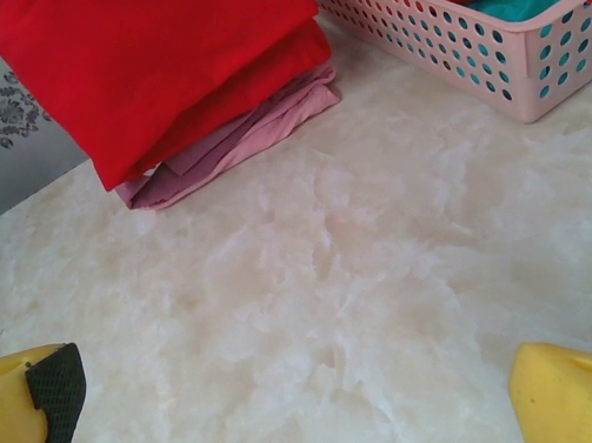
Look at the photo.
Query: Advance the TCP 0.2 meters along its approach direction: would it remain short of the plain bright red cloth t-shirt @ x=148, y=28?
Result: yes
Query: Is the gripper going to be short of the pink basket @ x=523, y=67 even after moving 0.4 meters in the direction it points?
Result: no
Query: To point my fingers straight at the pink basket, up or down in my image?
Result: Up, toward the pink basket.
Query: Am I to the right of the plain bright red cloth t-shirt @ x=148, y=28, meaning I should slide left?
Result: yes
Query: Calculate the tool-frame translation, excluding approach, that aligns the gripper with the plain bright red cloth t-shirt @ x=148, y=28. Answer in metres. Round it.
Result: It's 0.10 meters left and 0.04 meters up in the gripper's frame.
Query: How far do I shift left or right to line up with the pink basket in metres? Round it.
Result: It comes to 0.13 meters right.
